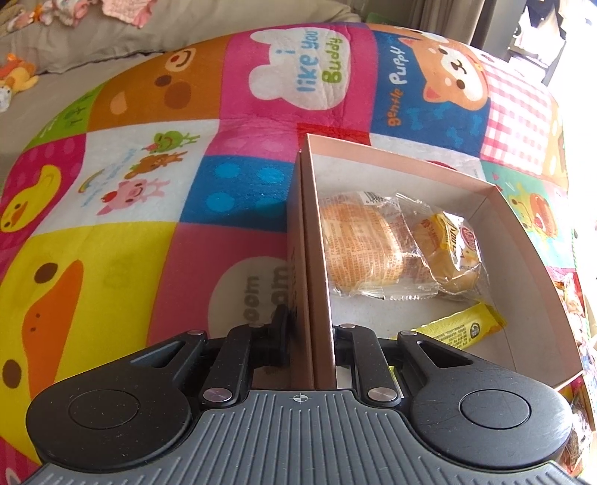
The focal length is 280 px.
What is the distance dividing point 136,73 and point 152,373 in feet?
1.305

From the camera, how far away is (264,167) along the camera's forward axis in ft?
0.829

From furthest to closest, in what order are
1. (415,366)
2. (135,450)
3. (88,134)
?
(88,134) → (415,366) → (135,450)

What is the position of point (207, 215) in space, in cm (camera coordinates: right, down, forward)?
(-7.4, -2.4, 20.3)

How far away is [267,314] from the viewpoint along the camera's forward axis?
16.5cm

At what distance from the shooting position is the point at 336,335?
9.7 cm

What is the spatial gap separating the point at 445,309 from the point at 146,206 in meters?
0.250

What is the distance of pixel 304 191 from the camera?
150mm

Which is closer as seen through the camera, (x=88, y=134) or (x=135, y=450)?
(x=135, y=450)

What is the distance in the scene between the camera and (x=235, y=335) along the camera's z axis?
0.090 m

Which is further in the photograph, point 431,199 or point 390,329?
point 431,199

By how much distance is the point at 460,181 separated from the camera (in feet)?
0.680

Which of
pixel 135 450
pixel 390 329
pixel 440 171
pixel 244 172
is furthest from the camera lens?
pixel 244 172

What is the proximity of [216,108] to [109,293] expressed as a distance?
0.259 metres

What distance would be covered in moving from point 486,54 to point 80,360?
69.5cm

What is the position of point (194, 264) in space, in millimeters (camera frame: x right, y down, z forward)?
(-72, 11, 173)

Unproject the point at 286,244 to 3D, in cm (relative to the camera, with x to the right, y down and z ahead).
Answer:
(-1.3, -0.2, 19.9)

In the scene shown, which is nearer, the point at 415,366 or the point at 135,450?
the point at 135,450

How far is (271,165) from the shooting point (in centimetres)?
25.7

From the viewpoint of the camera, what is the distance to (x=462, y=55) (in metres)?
0.320

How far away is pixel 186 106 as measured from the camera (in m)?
0.295

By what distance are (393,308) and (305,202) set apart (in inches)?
3.74

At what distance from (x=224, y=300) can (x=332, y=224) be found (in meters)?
0.082
